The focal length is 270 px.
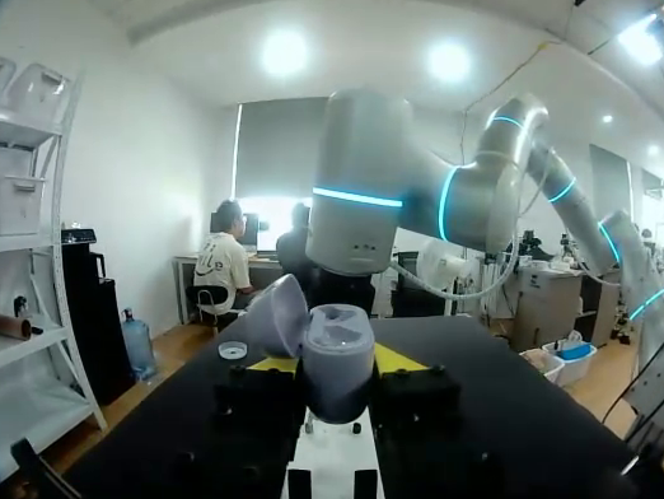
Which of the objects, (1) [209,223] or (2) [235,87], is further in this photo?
(1) [209,223]

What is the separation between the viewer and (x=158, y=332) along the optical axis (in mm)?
1971

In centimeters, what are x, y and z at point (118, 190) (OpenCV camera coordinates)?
(-163.1, -44.0, 153.1)

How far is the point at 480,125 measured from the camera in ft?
8.710

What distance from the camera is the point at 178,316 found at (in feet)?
7.541

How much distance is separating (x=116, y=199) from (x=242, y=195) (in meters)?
1.546

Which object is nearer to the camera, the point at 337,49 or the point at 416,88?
the point at 337,49

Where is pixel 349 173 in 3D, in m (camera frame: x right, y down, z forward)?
(0.016, -0.069, 0.238)

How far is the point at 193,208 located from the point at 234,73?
1.471m

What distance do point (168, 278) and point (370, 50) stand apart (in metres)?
2.730

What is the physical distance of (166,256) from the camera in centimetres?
215.4

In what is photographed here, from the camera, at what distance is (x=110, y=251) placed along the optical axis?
1473 millimetres

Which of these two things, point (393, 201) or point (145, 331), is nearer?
point (393, 201)

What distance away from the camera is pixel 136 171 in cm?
170.4

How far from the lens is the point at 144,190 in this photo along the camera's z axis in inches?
71.62

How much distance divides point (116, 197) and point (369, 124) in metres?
2.120

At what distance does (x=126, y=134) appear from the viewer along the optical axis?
150.6 centimetres
